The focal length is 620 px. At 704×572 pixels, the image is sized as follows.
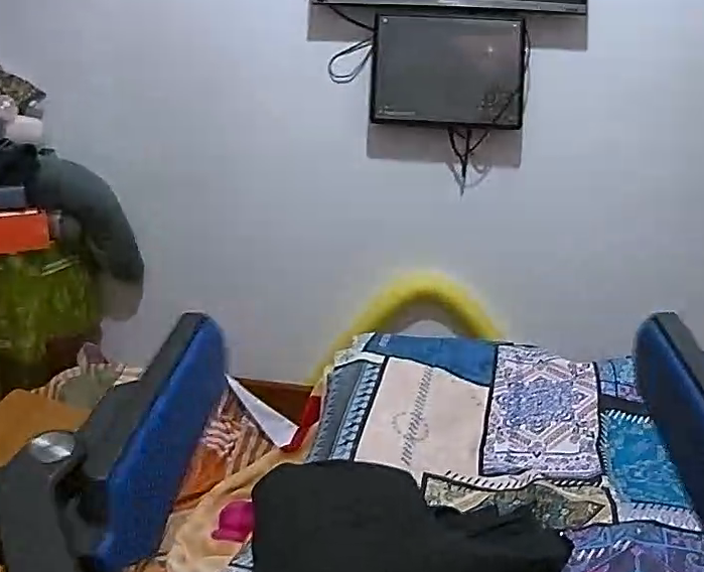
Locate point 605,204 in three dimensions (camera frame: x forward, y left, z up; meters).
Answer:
(1.579, -0.691, 0.207)

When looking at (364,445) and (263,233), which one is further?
(263,233)

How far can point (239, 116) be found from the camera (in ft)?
5.469

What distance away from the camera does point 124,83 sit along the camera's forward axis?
1690 mm

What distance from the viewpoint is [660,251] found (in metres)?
1.591

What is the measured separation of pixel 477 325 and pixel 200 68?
106.4 centimetres

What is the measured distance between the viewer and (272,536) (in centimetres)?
57.6

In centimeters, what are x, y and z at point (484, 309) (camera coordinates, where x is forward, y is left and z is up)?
(171.5, -37.0, -7.1)

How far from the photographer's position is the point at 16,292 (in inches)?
56.11

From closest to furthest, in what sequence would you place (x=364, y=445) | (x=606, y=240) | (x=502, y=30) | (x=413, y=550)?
(x=413, y=550) → (x=364, y=445) → (x=502, y=30) → (x=606, y=240)

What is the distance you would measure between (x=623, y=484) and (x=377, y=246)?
43.04 inches

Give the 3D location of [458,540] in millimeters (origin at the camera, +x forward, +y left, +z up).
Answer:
(550, -93, -246)

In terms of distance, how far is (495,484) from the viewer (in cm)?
76.5

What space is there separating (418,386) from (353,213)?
0.870m

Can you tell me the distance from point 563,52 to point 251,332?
1.198 m

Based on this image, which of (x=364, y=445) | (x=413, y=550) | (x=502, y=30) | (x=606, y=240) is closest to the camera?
(x=413, y=550)

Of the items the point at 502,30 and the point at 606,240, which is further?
the point at 606,240

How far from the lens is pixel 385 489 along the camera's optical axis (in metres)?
0.662

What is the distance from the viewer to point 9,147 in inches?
56.18

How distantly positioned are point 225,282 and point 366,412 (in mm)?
1058

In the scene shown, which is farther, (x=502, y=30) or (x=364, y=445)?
(x=502, y=30)

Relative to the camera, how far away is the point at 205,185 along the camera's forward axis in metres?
1.735

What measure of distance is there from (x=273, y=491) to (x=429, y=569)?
8.32 inches
